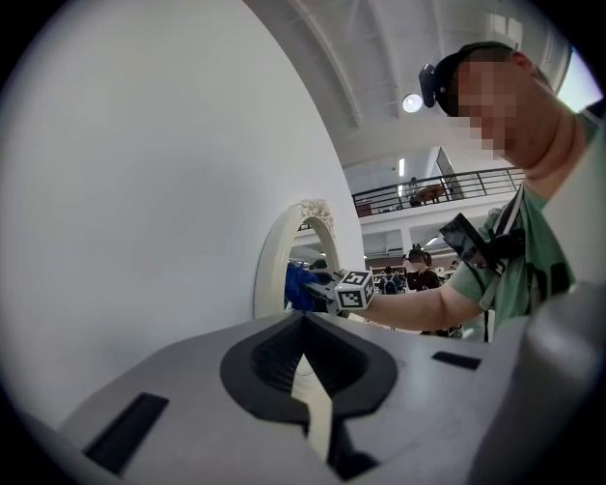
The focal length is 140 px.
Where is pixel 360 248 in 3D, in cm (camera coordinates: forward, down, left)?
(179.8, 8.2, -73.6)

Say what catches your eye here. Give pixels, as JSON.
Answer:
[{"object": "vanity mirror", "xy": [302, 253]}]

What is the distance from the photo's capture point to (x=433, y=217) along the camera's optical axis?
2.848 metres

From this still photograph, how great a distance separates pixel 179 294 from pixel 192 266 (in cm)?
4.9

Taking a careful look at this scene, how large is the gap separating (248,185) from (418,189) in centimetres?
507.0

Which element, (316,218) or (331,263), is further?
(331,263)

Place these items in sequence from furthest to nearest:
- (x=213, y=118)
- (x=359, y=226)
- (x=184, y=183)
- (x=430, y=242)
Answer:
(x=430, y=242), (x=359, y=226), (x=213, y=118), (x=184, y=183)

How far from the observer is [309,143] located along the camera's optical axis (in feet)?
2.436

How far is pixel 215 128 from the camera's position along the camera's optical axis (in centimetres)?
24.6

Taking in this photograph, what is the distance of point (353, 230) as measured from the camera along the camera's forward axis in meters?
1.527

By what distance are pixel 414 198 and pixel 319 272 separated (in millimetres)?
4629

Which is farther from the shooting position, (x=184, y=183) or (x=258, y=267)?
(x=258, y=267)

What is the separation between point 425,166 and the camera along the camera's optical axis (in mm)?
4467

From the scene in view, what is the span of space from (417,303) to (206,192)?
54.8 cm

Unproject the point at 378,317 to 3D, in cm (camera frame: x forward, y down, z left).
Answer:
(33.9, 20.0, -20.1)

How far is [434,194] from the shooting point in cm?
314.1

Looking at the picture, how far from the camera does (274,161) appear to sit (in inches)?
16.94

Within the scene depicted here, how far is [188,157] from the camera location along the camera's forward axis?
20.0cm
